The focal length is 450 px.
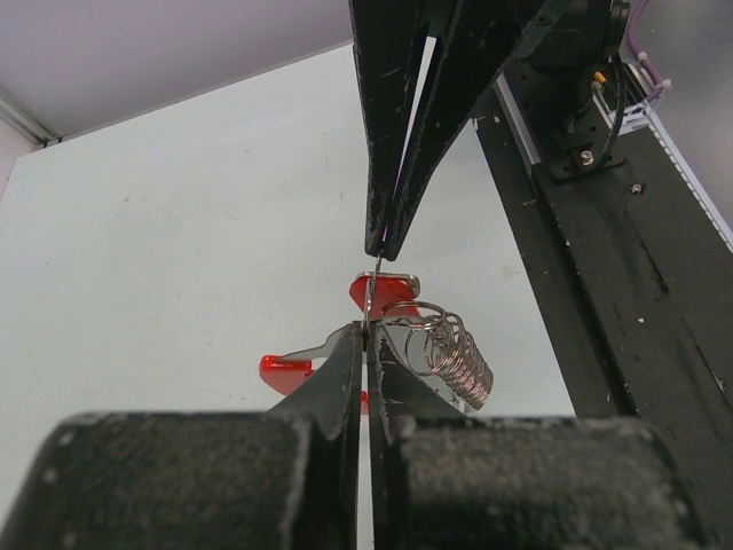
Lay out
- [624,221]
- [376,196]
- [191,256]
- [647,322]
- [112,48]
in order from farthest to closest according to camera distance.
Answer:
[112,48] > [191,256] > [624,221] > [647,322] > [376,196]

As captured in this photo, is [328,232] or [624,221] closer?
[624,221]

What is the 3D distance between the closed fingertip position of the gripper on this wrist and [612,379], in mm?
294

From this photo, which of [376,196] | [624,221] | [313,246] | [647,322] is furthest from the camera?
[313,246]

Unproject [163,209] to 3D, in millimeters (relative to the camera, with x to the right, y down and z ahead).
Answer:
(-268, -89, 576)

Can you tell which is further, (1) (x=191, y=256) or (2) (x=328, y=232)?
(1) (x=191, y=256)

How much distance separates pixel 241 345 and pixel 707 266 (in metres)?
0.43

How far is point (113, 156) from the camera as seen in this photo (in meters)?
0.65

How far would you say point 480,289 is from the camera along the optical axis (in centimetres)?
41.7

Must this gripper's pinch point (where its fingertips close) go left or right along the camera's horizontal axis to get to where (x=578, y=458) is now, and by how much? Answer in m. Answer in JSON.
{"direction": "right", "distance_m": 0.017}

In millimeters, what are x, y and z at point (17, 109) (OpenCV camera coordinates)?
(-571, -273, 717)

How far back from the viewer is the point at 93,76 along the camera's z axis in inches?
27.20

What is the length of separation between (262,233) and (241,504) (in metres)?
0.50

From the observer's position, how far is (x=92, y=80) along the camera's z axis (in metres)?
0.70

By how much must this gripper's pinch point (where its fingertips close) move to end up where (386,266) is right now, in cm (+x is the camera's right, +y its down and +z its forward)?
(1.8, -3.0, 30.4)

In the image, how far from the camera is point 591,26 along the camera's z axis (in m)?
0.36

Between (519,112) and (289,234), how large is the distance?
290 millimetres

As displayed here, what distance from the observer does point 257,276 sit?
1.604 ft

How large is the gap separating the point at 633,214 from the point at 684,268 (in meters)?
0.06

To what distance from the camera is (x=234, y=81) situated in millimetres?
732

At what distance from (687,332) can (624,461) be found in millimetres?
395

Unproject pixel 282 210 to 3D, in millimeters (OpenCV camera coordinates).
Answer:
(-103, -79, 523)

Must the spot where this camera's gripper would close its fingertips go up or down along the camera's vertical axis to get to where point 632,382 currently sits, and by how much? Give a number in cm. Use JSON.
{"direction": "down", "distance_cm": 6.3}

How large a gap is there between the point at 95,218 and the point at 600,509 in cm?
69.6

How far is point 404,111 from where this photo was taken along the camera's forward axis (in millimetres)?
120

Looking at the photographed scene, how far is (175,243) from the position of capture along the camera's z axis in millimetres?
542

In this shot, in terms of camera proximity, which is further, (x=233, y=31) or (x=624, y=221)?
(x=233, y=31)
